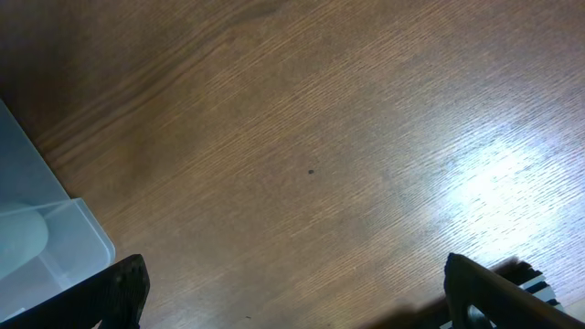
(1) fingertips to the container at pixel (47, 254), forward component along the gripper's axis only? Tell me briefly.
Solution: Estimated 16.1 cm.
(2) Relative to my fingertips, how far to the side is the container? Answer in a sentence.
Solution: I'd say 24.9 cm to the left.
